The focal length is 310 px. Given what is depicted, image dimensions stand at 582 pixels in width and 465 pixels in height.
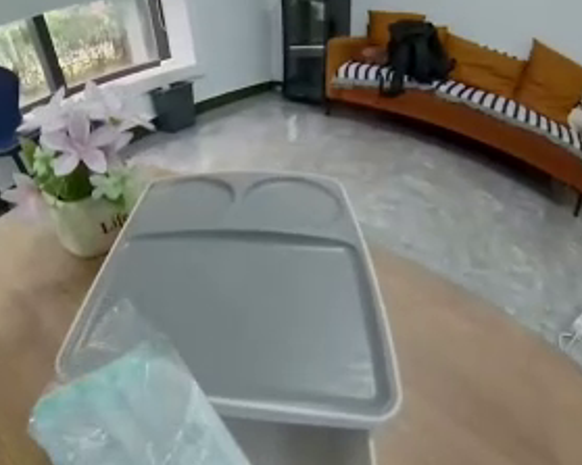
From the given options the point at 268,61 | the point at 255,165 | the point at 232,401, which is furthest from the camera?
the point at 268,61

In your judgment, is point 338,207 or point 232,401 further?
point 338,207

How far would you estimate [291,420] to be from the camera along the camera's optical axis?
0.467 feet

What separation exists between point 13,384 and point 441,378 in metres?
0.404

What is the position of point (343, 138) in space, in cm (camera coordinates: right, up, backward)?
(33.1, 57.6, -212.7)

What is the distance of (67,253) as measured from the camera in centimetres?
36.0

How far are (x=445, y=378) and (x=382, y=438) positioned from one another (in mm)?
88

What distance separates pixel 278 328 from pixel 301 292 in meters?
0.036

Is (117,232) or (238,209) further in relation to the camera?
(117,232)

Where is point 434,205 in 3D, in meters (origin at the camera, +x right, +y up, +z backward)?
(0.656, 0.141, -1.558)

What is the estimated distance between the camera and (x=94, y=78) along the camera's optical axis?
77.35 inches

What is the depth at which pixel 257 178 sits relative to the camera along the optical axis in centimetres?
34.4

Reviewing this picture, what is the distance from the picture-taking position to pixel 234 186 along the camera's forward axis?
0.327 m

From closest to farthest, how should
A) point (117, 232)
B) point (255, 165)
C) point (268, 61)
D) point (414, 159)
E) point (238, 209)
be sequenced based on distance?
point (238, 209)
point (117, 232)
point (255, 165)
point (414, 159)
point (268, 61)

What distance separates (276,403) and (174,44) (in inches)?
109.58

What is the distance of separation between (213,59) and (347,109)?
3.555ft

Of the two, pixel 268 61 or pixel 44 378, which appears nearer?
pixel 44 378

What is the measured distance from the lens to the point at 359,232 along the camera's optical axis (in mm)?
289

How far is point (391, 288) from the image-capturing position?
352mm

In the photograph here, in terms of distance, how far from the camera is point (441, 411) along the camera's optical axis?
24.5 centimetres

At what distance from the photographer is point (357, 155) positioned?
6.332 feet

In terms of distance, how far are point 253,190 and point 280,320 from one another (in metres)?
0.162

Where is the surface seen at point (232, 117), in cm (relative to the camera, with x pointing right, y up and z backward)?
(-39.2, 86.9, -244.1)
